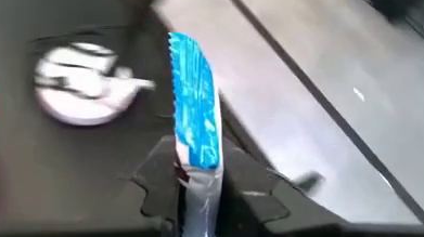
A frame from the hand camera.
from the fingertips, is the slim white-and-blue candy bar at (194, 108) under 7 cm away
Yes.

